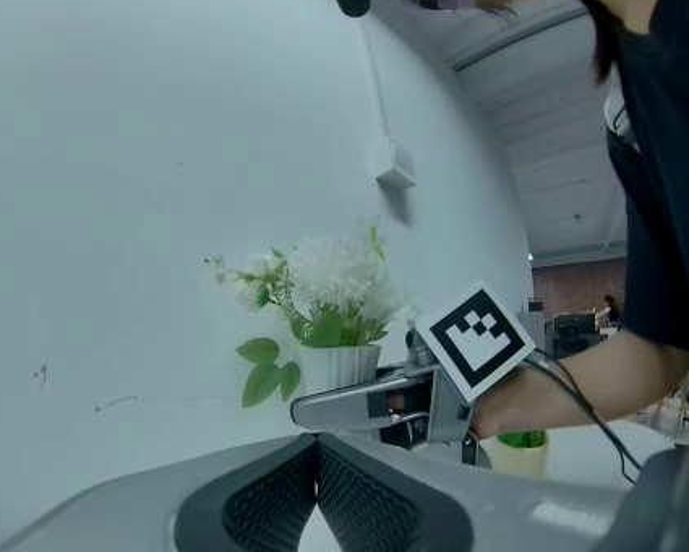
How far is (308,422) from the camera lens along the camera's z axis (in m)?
0.169

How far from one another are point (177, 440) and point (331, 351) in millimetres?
206

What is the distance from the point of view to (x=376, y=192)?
1.594 ft

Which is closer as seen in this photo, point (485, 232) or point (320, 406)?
point (320, 406)

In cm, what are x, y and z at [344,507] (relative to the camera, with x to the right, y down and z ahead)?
(0.1, 8.8, 6.9)

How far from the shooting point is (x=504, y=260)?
96.8 centimetres

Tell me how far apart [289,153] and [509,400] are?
0.421 meters

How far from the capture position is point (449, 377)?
5.89 inches

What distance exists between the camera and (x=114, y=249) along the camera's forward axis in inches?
7.83

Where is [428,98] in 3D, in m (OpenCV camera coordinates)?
(0.311, -0.662, 0.809)

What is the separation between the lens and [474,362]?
150mm

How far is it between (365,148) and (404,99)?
35.8 centimetres

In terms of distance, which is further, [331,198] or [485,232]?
[485,232]

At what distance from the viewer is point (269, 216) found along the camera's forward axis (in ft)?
1.074

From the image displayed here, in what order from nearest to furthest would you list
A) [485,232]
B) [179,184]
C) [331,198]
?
[179,184] → [331,198] → [485,232]

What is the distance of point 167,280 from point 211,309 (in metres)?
0.059

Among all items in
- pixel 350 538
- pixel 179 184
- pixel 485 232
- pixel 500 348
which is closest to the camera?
pixel 350 538

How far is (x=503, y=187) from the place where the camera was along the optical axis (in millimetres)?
1173

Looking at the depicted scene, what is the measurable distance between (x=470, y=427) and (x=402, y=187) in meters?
0.464

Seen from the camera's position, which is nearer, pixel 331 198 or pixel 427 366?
pixel 427 366

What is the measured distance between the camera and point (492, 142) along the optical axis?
1.248 meters

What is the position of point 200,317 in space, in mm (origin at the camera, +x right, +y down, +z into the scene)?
(-161, 42, 244)

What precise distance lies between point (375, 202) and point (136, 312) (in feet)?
1.394
